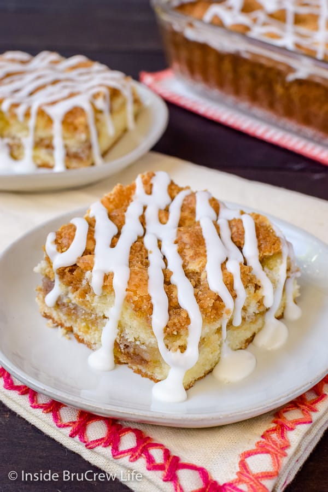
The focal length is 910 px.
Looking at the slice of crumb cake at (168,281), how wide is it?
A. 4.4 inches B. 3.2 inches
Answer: B
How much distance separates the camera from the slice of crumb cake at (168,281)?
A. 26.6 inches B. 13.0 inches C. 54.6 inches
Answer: B
